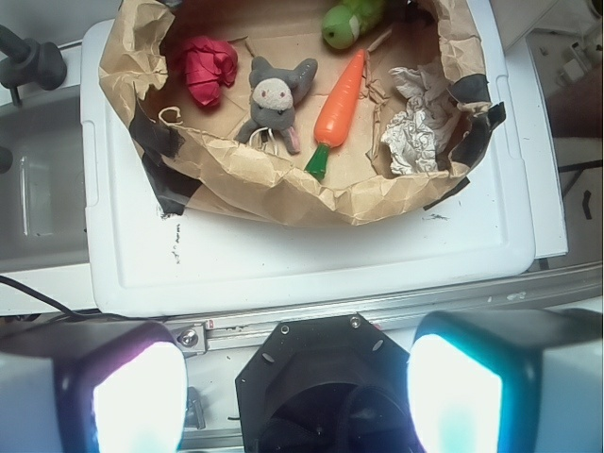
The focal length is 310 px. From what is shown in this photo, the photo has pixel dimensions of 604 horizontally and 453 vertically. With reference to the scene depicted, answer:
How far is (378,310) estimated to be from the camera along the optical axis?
26.2cm

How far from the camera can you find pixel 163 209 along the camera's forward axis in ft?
0.851

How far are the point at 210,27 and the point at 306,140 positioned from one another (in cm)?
12.7

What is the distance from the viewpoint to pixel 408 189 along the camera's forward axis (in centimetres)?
17.6

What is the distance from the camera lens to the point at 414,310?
26.2cm

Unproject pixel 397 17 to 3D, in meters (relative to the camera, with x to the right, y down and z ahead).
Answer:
(0.094, -0.182, 0.253)

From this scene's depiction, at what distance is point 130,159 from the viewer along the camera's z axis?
0.267m

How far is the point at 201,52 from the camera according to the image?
0.235 metres

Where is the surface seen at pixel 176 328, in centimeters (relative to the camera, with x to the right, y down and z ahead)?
(-9.4, 8.3, 26.2)

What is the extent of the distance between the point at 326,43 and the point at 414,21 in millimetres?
76

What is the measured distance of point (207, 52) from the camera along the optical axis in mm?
236

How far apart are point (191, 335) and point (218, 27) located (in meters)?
0.264

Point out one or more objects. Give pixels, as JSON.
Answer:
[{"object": "white bench", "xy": [312, 260]}]

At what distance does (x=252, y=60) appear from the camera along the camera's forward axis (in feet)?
0.840
